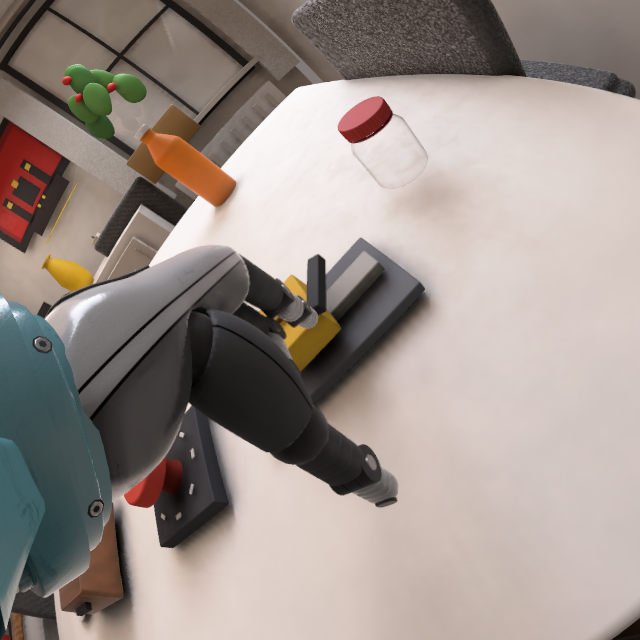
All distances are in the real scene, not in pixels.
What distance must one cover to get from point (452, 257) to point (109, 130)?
189.7cm

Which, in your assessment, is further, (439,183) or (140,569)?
(140,569)

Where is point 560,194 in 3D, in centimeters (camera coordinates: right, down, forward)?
(19.7, -10.3, 20.8)

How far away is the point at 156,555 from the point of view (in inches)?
13.63

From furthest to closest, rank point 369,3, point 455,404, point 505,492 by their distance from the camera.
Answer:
1. point 369,3
2. point 455,404
3. point 505,492

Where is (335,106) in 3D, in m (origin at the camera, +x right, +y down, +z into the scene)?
(0.033, -0.449, 0.597)

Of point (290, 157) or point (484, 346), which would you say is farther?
point (290, 157)

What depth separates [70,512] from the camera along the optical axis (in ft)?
0.112

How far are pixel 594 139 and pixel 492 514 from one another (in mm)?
320

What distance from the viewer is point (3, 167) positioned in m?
1.454

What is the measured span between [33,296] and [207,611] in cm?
311.4

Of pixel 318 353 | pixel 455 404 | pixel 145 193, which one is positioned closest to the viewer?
pixel 455 404

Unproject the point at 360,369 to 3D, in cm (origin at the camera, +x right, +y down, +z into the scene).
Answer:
(3.4, 4.2, 27.5)

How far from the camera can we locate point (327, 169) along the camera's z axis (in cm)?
47.6

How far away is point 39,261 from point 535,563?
10.458ft

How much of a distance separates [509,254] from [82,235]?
2.873 metres

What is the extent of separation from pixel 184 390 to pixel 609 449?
0.211 metres

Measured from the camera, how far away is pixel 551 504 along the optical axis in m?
0.136

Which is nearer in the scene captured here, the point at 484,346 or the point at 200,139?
the point at 484,346

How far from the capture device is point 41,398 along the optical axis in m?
0.036

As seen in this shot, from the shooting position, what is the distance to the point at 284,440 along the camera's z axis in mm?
94

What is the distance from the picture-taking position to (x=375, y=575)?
18.1 cm

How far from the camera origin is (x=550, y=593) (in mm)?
108
